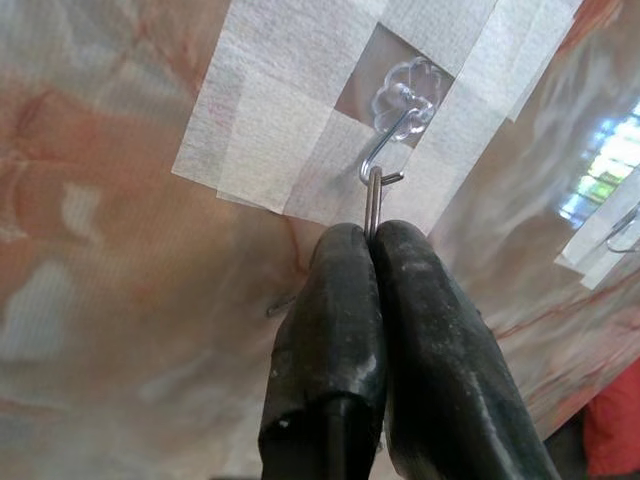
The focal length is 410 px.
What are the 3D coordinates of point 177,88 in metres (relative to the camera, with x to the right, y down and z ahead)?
(-0.031, -0.032, 0.089)

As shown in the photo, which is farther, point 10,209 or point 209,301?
point 209,301

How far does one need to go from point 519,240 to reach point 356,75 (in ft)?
0.453

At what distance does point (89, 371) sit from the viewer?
4.83 inches

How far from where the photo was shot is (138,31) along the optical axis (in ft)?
0.262

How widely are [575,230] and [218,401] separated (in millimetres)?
207

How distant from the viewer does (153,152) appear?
0.309ft

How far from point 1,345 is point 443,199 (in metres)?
0.145

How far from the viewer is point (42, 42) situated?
0.243ft

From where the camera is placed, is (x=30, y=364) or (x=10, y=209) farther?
(x=30, y=364)

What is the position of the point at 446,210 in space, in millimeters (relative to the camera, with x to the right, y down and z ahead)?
(50, -10, 156)

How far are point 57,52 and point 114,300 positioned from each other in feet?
0.212

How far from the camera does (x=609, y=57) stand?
0.490 ft

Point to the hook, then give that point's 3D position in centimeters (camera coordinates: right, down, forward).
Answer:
(374,152), at (1.7, -2.5, 12.4)

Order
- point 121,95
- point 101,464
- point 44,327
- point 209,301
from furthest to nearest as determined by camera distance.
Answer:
point 101,464, point 209,301, point 44,327, point 121,95

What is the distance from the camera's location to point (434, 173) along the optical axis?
5.53 inches

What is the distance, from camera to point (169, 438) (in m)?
0.161

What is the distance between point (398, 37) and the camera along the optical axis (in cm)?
10.5
